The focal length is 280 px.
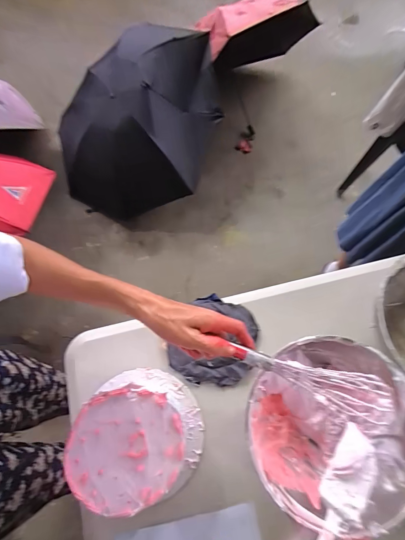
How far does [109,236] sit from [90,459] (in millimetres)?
1156

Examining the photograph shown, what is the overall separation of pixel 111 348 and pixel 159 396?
148mm

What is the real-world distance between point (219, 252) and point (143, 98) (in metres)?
0.689

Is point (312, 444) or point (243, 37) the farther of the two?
point (243, 37)

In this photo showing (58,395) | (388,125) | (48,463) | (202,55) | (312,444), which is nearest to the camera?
(312,444)

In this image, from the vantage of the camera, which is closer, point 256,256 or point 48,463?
point 48,463

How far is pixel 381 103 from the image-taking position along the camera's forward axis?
42.01 inches

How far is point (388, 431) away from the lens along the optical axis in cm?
39.1

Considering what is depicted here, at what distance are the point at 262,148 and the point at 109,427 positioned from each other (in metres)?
1.595

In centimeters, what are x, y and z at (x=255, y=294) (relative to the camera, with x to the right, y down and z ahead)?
(9.9, 4.9, 51.5)

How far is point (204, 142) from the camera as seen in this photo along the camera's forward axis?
1.373 metres

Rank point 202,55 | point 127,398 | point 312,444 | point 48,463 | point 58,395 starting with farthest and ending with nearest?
point 202,55 > point 58,395 > point 48,463 > point 312,444 > point 127,398

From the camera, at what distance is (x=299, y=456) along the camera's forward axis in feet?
1.333

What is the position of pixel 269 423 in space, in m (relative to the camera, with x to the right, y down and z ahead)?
(0.105, 0.242, 0.417)

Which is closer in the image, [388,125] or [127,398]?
[127,398]

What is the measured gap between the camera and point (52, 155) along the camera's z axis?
4.815 ft

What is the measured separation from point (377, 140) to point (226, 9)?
0.788 m

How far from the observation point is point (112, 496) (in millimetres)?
323

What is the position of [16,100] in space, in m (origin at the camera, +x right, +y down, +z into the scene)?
(-0.859, -0.770, 1.426)

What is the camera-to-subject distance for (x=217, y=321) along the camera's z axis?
1.031 ft

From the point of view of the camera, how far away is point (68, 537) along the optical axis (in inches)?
35.18

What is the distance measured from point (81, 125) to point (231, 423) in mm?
1440

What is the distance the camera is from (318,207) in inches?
53.14
